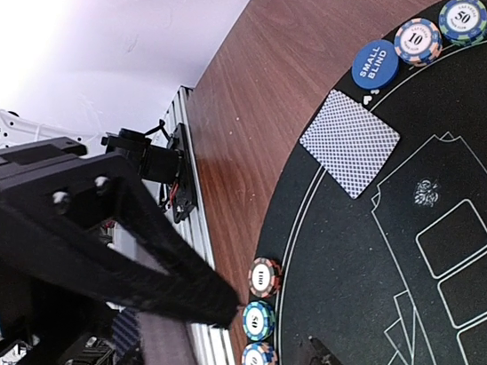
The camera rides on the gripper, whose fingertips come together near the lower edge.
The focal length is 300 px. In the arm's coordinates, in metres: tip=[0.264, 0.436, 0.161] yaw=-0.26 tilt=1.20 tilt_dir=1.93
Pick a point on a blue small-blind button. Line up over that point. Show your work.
Blue small-blind button: at (375, 63)
Where the gripper would land: (406, 324)
Offset right in the image ≈ 0.037 m (measured in the arm's xy plane; from this camera angle, the point appears left of the landing spot)
Offset up in the image ≈ 0.199 m
Image right, in the arm's axes = (cos(yaw), sin(yaw)) = (cos(-0.26), sin(-0.26)) = (0.966, -0.257)
Image up, in the arm's axes = (-sin(yaw), cos(yaw)) = (0.257, 0.966)
Move = offset right · image right + offset up · image up = 0.037 · (0.966, -0.257) + 0.199 · (0.257, 0.966) = (0.087, 0.183) m
Goal = tip + move = (0.264, 0.436) + (0.087, 0.183) = (0.351, 0.619) m
Length of the move = √(0.087² + 0.183²) = 0.203 m
Lined up before moving (within 0.02 m)? 0.203 ≥ 0.02, so no
